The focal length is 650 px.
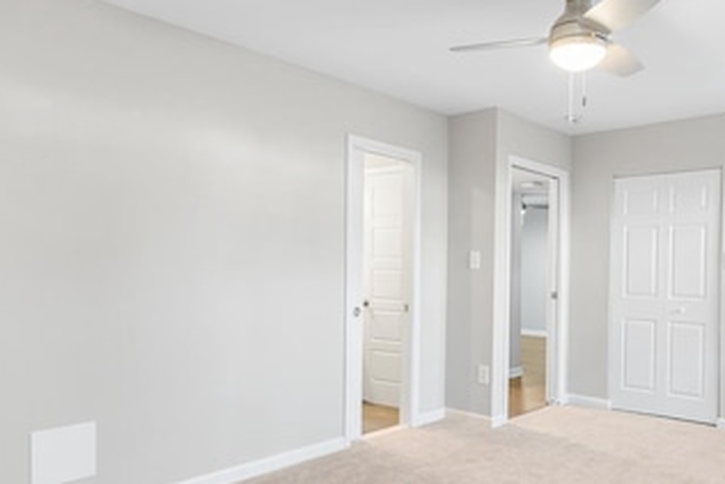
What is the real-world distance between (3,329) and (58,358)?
0.26m

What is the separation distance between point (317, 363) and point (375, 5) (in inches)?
84.8

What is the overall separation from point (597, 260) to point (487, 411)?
1667mm

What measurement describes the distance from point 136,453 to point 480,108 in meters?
3.27

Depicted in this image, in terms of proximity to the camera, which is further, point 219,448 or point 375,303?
point 375,303

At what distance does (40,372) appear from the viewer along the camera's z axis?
3.08m

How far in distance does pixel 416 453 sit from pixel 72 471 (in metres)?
1.94

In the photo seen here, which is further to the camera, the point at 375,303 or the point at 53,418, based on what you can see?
the point at 375,303

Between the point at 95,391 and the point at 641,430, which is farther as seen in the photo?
the point at 641,430

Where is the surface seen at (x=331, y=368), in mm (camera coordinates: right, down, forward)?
(-169, 818, 4230)

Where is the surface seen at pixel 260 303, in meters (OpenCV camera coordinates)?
(-0.55, 0.37, 3.88)

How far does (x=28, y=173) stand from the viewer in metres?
3.08

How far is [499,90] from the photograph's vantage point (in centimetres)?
442

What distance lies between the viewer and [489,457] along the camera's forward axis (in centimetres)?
398

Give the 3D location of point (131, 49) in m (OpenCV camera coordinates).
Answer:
(-1.07, -0.91, 3.41)

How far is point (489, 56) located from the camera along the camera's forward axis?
3.73 m

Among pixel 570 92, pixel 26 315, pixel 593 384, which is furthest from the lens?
pixel 593 384

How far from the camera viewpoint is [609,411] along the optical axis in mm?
5132

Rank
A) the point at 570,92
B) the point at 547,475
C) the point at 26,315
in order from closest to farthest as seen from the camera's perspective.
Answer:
the point at 26,315 → the point at 547,475 → the point at 570,92

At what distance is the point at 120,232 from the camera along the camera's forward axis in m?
3.33

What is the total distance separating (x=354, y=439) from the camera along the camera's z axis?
14.2 feet

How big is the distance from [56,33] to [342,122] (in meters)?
1.70

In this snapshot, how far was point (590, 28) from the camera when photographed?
8.34ft
